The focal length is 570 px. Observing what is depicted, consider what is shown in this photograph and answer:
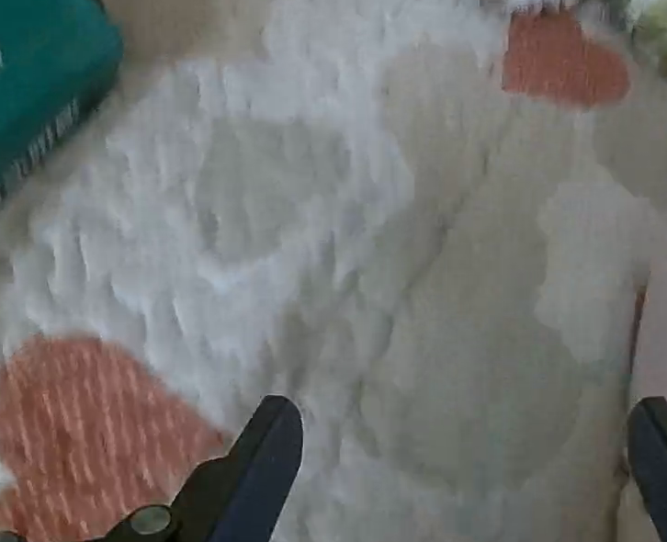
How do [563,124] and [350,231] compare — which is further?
[563,124]

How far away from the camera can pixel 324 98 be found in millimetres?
238

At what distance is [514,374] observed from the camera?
0.673 feet

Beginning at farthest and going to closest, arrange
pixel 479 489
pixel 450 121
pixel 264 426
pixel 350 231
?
pixel 450 121
pixel 350 231
pixel 479 489
pixel 264 426

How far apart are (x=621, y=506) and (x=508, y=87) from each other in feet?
0.68

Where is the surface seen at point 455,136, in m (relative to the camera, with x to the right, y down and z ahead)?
(0.054, -0.061, 0.245)

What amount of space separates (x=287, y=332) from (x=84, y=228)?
0.08 m

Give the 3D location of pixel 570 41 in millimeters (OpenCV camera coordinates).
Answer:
(137, -139, 295)

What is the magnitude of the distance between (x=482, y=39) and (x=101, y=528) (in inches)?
11.12

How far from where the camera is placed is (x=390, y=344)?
0.658 ft

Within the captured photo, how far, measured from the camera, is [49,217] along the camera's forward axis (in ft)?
0.62

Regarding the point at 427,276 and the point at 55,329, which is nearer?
the point at 55,329

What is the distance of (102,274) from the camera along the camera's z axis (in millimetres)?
187

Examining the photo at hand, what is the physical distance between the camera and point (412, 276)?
0.701 ft

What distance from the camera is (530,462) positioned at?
190mm

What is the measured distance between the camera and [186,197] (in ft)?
0.68

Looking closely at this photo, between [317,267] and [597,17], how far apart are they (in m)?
0.26

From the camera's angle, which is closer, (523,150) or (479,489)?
(479,489)

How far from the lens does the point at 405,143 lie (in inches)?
9.19

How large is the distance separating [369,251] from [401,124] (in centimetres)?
6.6

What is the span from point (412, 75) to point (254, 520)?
0.725 feet

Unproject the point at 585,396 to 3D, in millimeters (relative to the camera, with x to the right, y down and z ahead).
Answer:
(100, 52, 207)

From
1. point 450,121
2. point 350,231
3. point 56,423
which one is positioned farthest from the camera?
point 450,121
